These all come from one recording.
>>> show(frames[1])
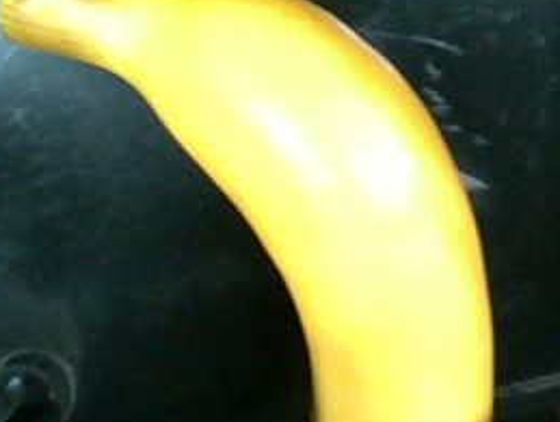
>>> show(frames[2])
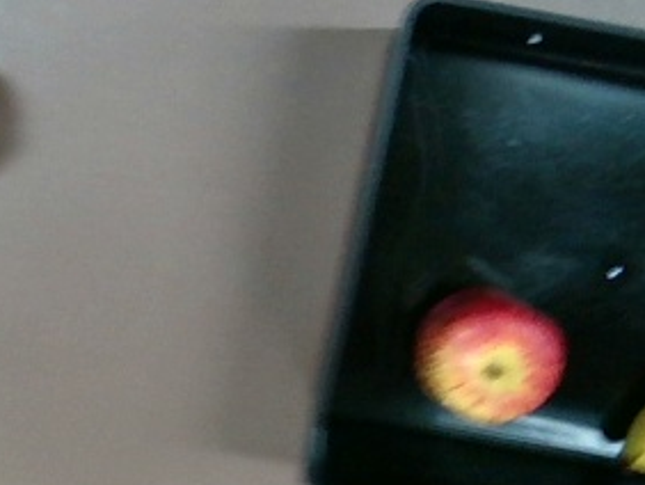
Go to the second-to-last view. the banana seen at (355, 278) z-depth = 13 centimeters
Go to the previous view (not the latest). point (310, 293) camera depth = 14 centimeters
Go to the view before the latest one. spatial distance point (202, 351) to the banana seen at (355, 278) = 6 centimeters
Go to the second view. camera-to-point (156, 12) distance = 49 centimeters
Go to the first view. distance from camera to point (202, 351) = 19 centimeters
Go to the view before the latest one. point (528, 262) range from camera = 18 centimeters
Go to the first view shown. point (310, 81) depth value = 13 centimeters
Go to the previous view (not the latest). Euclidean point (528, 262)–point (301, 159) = 7 centimeters
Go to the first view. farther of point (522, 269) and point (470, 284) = point (522, 269)
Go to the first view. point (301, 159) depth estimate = 13 centimeters
